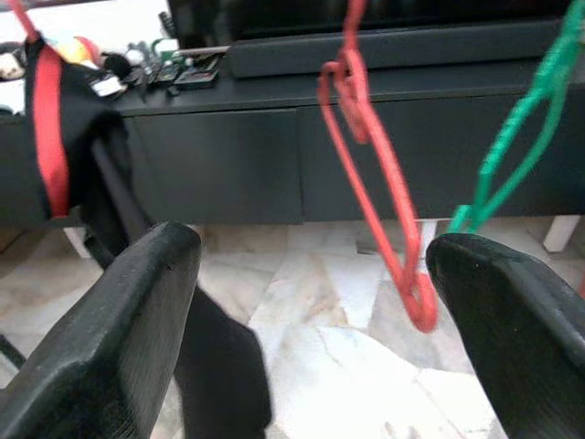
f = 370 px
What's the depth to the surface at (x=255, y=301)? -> Roughly 105.3 centimetres from the viewpoint.
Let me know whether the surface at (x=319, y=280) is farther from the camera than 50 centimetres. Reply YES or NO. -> YES
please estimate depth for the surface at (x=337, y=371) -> Its depth is about 87.3 centimetres.
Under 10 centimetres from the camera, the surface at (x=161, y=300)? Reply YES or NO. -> YES
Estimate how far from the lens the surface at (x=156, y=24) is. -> Approximately 107.6 centimetres.
